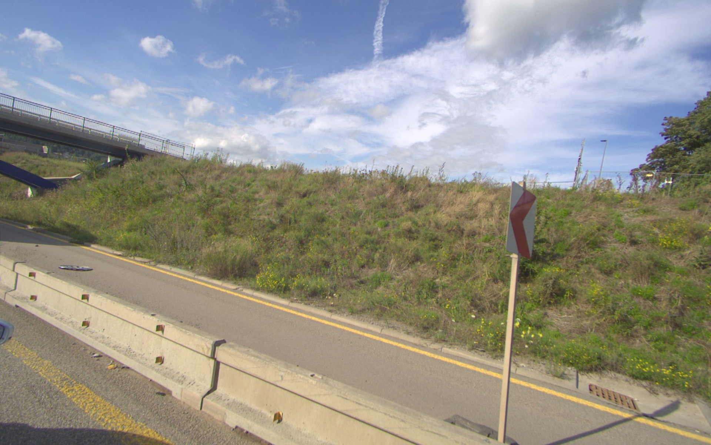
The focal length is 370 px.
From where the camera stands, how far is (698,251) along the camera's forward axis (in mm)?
8526

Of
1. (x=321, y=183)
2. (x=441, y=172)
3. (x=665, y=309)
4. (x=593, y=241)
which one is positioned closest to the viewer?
(x=665, y=309)

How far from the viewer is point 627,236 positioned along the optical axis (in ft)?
31.1

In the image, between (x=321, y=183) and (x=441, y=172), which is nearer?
(x=441, y=172)

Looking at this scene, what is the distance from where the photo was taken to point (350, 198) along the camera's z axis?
15.4 m

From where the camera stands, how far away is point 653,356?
18.7ft

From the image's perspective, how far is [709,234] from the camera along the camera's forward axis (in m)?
8.10

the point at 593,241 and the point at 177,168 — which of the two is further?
the point at 177,168

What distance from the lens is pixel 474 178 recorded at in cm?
1439

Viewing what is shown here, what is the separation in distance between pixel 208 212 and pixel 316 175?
236 inches

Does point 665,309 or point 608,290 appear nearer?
point 665,309

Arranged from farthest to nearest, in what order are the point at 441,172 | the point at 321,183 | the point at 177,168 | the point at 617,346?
the point at 177,168, the point at 321,183, the point at 441,172, the point at 617,346

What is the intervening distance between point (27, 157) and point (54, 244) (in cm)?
5195

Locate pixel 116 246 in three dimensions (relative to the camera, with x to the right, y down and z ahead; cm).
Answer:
(-744, 40, 1131)

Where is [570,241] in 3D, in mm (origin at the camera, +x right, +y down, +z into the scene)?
(5647, 235, 9656)

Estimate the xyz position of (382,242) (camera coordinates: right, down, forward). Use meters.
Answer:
(0.81, 0.30, 11.51)

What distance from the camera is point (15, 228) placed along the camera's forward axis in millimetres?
13814

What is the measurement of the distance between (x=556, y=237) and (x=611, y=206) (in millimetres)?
2657

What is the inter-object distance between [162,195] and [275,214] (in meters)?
9.49

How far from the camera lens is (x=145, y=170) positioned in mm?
25235

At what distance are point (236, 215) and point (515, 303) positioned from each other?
37.5 ft

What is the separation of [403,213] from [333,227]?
2.59 meters

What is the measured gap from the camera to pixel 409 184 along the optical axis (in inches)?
614
